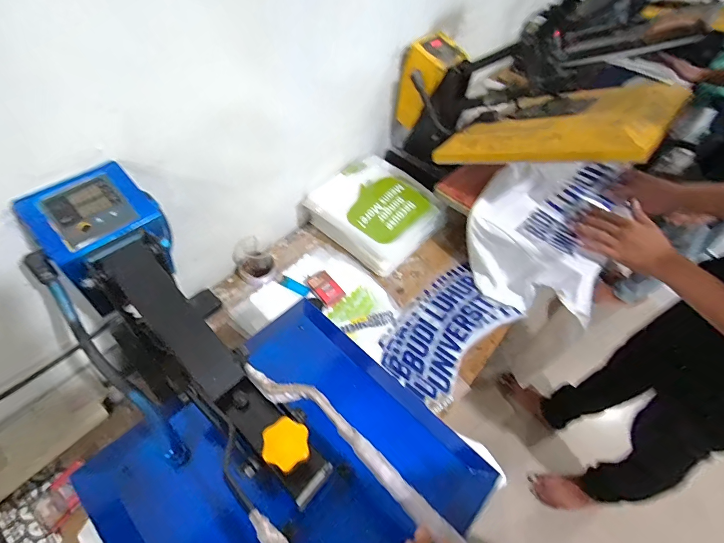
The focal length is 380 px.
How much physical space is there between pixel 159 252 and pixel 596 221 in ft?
2.707

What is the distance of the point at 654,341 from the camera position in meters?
1.173

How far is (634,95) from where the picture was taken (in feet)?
2.614

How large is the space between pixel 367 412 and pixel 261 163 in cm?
52.9

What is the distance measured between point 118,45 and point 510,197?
0.848m

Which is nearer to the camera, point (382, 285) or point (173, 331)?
point (173, 331)

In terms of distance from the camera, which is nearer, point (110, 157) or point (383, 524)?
point (383, 524)

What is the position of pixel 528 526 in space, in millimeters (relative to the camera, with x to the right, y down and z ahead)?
(559, 862, 1378)

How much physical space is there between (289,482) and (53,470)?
1.519 feet

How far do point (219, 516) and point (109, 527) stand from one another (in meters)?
0.118

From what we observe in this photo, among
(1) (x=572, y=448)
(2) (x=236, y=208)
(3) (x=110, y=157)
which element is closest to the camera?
(3) (x=110, y=157)

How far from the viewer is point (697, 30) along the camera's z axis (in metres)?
1.307

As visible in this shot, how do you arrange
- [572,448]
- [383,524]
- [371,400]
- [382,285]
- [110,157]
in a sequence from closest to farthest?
[383,524] < [371,400] < [110,157] < [382,285] < [572,448]

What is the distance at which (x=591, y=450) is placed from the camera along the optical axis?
1.510 m

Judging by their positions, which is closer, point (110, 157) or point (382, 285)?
point (110, 157)

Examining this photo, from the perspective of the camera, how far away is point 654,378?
122.1 centimetres

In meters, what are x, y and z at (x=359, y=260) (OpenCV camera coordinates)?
(-0.008, -0.029, 0.938)

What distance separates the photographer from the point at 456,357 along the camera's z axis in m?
0.803

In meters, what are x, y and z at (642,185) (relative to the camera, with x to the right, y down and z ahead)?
(0.621, -0.194, 0.878)

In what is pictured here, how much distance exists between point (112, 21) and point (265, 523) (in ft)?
2.382

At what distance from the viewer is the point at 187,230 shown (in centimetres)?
76.3

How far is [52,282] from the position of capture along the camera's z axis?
18.64 inches

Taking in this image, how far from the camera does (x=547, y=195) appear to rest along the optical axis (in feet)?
2.976
